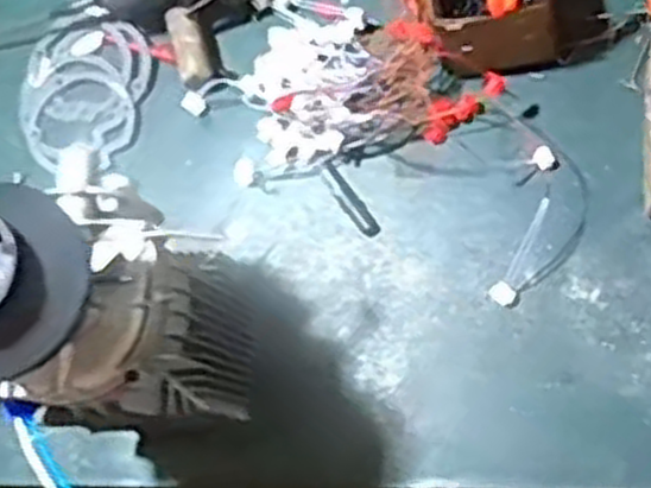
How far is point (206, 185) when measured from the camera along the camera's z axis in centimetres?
87.2

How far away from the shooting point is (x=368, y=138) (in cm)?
83.8

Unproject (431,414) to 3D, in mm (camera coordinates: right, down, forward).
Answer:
(90, 142, 769)

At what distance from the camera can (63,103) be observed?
0.927 meters

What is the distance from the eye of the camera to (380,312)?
2.649ft

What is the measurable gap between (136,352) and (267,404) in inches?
8.17

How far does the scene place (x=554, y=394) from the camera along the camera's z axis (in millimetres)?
748

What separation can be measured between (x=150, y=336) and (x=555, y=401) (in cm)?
32.7

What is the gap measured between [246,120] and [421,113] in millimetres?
164

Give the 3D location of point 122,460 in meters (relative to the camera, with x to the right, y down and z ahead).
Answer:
(-0.155, 0.177, 0.832)

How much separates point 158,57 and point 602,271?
1.505 ft

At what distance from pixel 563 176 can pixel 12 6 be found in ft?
1.800

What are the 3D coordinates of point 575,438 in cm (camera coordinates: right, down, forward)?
(20.4, 16.1, 73.2)

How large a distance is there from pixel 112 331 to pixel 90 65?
0.388 meters

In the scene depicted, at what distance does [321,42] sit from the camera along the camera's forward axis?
862mm

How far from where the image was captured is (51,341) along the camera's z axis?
532 millimetres

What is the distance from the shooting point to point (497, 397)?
75.9 cm

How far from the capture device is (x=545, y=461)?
0.732 meters

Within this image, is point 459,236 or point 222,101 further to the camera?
point 222,101
